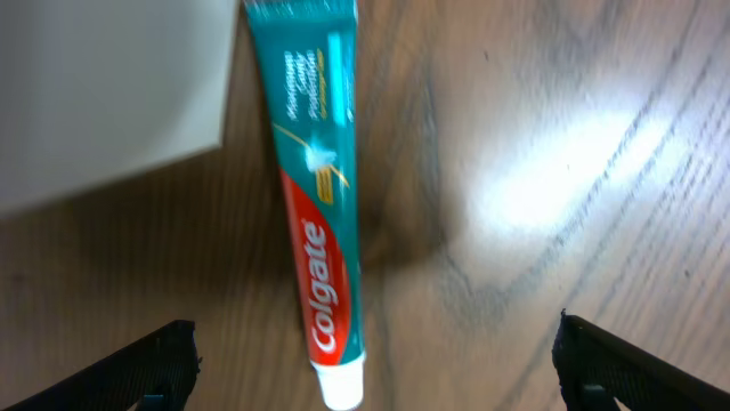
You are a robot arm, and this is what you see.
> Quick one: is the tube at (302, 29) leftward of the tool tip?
yes
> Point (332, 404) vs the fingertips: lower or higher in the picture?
lower
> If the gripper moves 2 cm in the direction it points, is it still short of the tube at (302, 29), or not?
yes
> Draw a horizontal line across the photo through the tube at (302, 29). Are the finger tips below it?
yes
